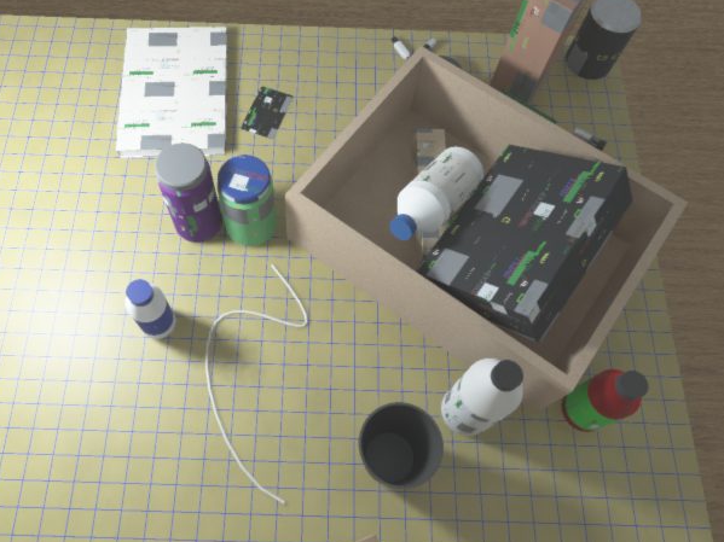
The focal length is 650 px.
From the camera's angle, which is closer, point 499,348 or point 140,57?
point 499,348

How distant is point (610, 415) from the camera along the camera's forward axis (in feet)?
2.452

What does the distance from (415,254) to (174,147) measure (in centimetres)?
35.2

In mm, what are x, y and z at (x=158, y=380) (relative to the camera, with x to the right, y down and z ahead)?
(-257, 140, 809)

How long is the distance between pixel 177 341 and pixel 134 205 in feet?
0.702

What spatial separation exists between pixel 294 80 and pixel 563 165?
0.440 m

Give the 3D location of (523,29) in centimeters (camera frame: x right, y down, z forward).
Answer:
(22.0, -33.0, 90.8)

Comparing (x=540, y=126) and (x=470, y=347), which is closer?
(x=470, y=347)

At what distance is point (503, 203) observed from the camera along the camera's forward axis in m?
0.816

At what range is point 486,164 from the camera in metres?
0.977

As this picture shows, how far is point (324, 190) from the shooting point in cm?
87.7

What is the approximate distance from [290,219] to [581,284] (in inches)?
16.03

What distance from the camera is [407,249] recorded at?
0.910 metres

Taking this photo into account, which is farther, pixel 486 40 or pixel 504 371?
pixel 486 40

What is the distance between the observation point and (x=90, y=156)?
3.052 ft

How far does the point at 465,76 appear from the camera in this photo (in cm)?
89.1

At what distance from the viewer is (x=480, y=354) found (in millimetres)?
802
